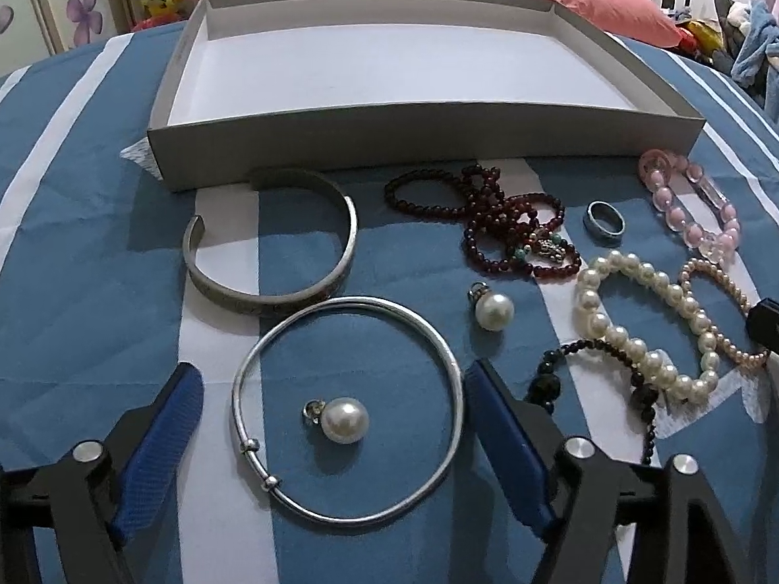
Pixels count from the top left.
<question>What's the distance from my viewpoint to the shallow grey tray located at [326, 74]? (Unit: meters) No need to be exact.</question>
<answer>0.23</answer>
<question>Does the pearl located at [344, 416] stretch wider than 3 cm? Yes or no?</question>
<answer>No</answer>
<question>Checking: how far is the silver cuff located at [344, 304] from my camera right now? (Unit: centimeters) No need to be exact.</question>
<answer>13</answer>
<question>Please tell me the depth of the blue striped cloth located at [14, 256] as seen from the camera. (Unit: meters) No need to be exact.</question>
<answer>0.15</answer>
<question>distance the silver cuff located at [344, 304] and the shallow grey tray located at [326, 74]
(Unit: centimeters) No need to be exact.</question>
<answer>16</answer>
